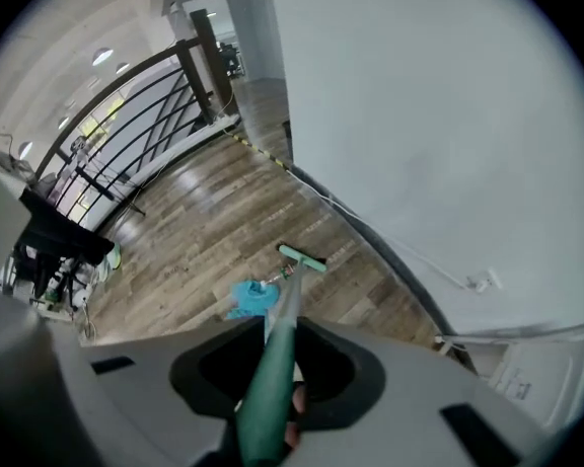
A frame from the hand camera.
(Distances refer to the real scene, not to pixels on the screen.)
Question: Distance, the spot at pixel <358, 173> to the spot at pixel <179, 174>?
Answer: approx. 147.6 centimeters

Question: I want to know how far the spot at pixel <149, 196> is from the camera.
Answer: approx. 111.2 centimeters

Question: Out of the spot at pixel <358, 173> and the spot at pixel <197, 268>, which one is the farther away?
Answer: the spot at pixel <197, 268>

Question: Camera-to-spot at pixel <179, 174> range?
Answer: approx. 118.4 centimeters

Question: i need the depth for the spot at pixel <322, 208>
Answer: approx. 89.1 centimeters

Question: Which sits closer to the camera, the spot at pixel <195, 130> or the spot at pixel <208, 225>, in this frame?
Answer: the spot at pixel <208, 225>

